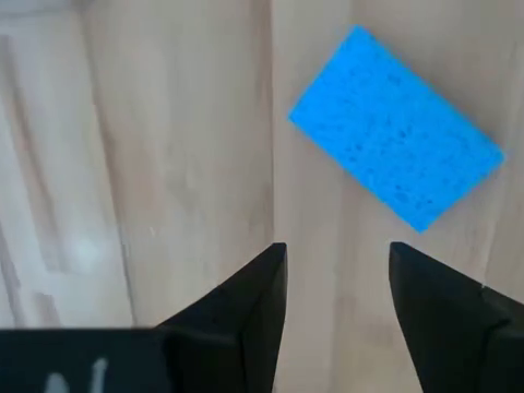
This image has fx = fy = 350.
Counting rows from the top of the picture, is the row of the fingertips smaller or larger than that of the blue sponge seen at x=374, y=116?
The row number is larger for the fingertips.
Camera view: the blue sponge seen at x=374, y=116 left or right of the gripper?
Hmm, right.
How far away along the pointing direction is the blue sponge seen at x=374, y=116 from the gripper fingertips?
Still 4 in.
